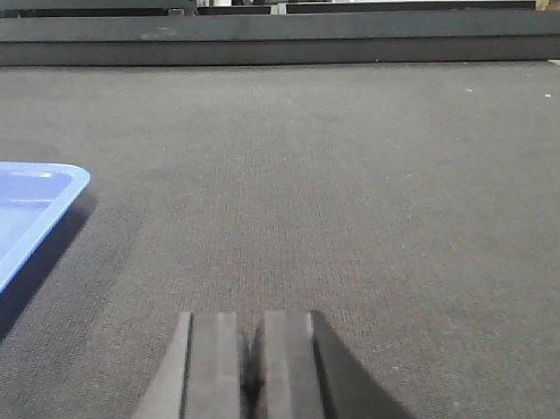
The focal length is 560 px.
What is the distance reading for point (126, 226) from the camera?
0.448m

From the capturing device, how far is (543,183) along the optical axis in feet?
1.697

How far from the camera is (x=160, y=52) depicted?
0.933 metres

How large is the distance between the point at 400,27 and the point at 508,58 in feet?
0.610

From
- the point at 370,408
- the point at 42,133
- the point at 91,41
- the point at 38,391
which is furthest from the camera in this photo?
the point at 91,41

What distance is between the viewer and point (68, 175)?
46.6 centimetres

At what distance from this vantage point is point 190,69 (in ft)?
3.046

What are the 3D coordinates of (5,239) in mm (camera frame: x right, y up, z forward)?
(-208, -22, 414)

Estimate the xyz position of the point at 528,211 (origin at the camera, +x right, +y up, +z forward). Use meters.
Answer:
(0.200, -0.002, 0.468)

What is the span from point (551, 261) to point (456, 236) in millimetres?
65

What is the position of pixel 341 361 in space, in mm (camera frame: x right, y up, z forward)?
(10, -26, 97)

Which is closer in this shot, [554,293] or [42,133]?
[554,293]

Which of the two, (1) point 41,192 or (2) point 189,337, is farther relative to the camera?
(1) point 41,192

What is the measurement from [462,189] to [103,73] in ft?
2.081

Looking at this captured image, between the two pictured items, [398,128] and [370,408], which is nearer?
[370,408]

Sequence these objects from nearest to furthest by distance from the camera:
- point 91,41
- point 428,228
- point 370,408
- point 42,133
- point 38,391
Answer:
point 370,408, point 38,391, point 428,228, point 42,133, point 91,41

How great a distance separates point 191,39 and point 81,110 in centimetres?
27.4

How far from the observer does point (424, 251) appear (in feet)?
1.355

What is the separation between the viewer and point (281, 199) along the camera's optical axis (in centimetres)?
49.7

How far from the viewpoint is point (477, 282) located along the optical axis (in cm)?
37.8

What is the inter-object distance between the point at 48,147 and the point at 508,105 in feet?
1.848

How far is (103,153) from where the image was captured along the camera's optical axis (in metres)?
0.596

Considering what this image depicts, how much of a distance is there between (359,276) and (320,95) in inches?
17.73
